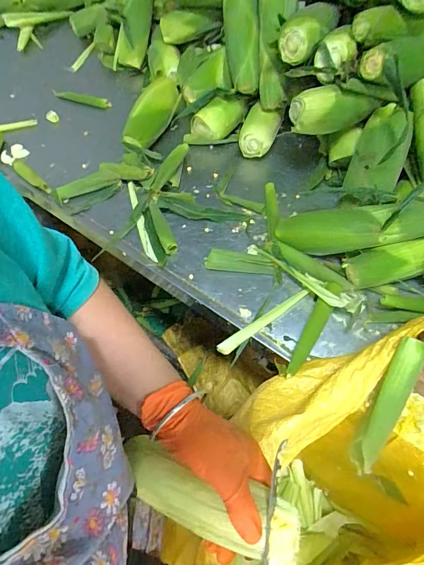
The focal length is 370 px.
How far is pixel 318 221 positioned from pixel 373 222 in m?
0.08

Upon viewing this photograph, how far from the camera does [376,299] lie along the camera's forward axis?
594 millimetres

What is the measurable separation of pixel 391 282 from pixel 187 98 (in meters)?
0.54

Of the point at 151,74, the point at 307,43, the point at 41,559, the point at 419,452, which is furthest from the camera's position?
the point at 151,74

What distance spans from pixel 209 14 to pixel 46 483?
0.96 meters

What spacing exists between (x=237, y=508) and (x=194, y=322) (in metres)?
1.01

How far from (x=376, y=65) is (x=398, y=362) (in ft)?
1.45

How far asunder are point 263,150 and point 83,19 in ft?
2.45

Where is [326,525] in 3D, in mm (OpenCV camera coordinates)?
(242, 514, 782)

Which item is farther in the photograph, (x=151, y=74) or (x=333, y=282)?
(x=151, y=74)

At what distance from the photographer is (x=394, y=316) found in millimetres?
572

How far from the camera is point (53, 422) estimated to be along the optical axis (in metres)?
0.22

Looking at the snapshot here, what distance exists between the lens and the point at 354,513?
82.0 cm

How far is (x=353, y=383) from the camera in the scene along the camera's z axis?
18.73 inches

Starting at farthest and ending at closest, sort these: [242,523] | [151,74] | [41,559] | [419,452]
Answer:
1. [151,74]
2. [419,452]
3. [242,523]
4. [41,559]

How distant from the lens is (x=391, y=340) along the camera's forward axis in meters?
0.50

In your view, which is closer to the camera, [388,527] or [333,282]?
[333,282]

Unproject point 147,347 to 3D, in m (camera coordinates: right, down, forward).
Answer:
(-0.063, 0.064, 0.366)

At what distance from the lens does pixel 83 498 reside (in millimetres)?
223

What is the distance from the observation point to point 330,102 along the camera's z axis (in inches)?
24.02

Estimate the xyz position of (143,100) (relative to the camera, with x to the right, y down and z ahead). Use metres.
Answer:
(-0.151, -0.404, 0.821)

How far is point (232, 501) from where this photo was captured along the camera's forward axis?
0.980ft
